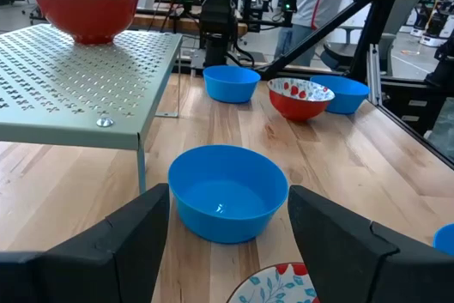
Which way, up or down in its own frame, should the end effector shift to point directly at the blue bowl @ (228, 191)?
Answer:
down
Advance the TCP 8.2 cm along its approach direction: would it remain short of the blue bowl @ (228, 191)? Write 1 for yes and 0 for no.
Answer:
1
